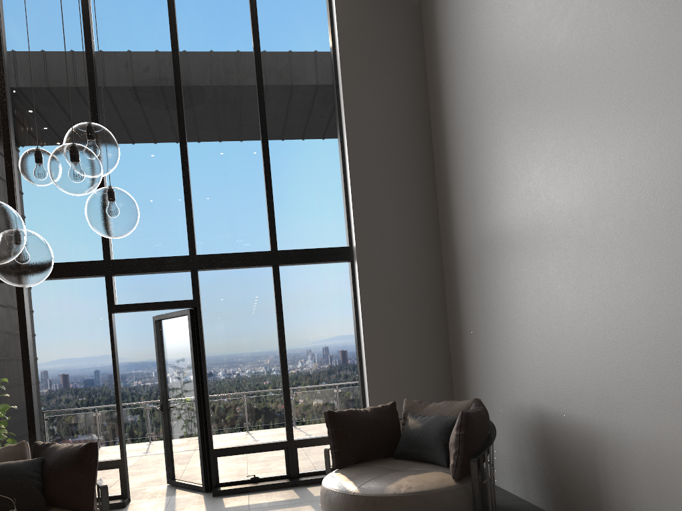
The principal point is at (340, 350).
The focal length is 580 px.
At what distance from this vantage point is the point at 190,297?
621 centimetres

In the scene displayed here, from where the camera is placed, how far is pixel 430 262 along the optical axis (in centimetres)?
638

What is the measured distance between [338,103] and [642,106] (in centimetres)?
389

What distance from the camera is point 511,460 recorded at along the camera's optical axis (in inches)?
202

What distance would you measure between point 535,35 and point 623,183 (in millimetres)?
1522

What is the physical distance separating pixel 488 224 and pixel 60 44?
15.6 ft

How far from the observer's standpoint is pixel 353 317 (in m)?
6.47

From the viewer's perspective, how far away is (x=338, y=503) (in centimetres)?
428

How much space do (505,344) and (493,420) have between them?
0.81 metres

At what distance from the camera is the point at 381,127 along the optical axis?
20.7 feet

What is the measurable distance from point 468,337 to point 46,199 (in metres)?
4.53

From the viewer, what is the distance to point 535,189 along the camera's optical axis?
4.33 m

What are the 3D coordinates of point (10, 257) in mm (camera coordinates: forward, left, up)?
(2113, 1199, 338)

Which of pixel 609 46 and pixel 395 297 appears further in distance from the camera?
pixel 395 297

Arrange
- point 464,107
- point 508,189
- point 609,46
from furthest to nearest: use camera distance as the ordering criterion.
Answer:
1. point 464,107
2. point 508,189
3. point 609,46

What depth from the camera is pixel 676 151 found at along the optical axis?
295cm

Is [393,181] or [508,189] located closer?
[508,189]

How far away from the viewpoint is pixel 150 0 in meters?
6.17

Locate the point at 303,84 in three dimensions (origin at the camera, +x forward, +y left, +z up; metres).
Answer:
(6.43, 0.42, 2.93)

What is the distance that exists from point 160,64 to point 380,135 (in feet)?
8.05

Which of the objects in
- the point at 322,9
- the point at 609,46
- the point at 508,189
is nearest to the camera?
the point at 609,46

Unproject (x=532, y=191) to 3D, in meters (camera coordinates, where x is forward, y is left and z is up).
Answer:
(4.38, -1.44, 1.20)

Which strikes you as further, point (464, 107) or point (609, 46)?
point (464, 107)
